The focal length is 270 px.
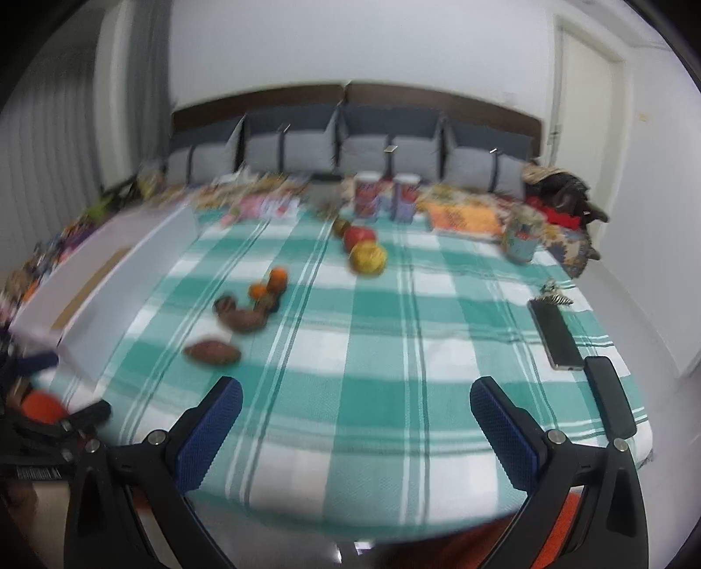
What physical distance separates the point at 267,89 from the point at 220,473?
6.016 feet

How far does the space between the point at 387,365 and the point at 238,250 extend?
420mm

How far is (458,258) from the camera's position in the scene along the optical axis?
21.54 inches

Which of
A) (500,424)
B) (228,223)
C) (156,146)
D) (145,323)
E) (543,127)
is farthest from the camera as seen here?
(156,146)

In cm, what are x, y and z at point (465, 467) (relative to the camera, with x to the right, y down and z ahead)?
(11.5, 17.3, 22.5)

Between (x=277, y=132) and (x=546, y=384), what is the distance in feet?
5.131

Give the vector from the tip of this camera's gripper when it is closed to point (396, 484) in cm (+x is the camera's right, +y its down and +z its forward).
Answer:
(4.0, 14.1, 8.6)

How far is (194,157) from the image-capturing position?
1.260 meters

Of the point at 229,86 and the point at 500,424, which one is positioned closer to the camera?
the point at 500,424

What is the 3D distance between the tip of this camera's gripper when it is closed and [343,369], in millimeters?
203

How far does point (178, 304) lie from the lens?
40.6 cm

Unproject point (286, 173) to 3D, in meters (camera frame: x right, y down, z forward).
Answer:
(-0.375, -0.707, 1.339)

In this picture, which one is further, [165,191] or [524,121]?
[165,191]

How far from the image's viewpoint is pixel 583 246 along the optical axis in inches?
38.04

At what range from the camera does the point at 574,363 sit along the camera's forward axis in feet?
1.031

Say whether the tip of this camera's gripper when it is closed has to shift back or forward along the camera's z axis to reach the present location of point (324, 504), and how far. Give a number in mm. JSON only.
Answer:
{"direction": "forward", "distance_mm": 69}

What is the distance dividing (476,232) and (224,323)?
1.974 feet

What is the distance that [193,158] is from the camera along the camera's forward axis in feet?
4.137

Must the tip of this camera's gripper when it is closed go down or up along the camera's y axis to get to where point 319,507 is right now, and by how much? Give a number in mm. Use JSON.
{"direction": "down", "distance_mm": 156}

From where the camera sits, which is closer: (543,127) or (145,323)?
(145,323)

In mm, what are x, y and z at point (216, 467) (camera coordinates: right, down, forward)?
(-143, 172, 213)

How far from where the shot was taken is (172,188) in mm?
1346

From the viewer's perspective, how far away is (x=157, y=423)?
23.7cm

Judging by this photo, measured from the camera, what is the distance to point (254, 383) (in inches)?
11.87

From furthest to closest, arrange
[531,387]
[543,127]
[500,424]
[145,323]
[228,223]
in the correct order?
[543,127] → [228,223] → [145,323] → [531,387] → [500,424]

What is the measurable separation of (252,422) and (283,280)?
23.7cm

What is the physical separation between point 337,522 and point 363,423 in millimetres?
114
